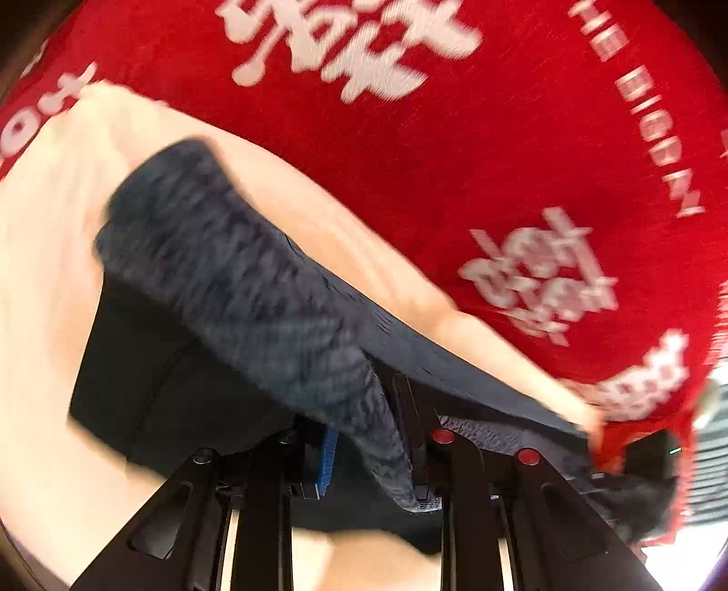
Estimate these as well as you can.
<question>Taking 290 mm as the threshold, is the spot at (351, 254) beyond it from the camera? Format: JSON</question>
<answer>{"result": false}</answer>
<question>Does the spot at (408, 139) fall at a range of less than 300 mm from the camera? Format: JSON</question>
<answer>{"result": true}</answer>
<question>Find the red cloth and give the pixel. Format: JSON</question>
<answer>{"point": [455, 137]}</answer>
